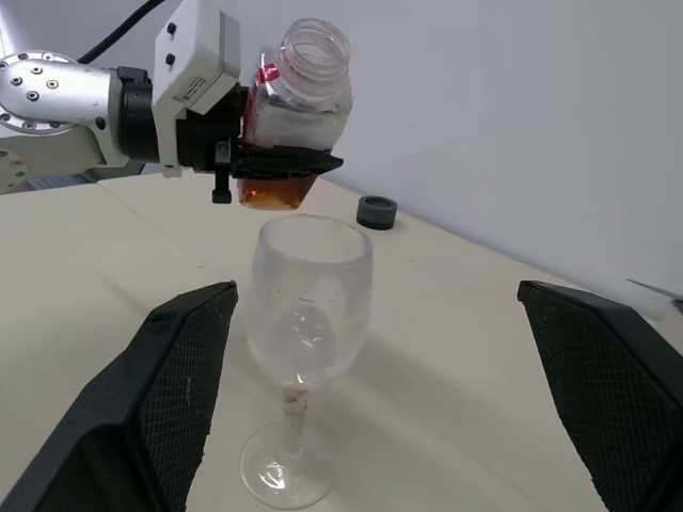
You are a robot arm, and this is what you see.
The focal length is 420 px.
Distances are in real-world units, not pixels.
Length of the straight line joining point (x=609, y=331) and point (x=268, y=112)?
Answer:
Roughly 18.9 centimetres
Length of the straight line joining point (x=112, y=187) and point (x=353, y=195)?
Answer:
Roughly 40.5 centimetres
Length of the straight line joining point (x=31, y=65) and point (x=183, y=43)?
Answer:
Roughly 10.2 centimetres
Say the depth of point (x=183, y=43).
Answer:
Roughly 19.5 centimetres
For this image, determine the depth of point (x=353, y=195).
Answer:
Roughly 77.1 centimetres
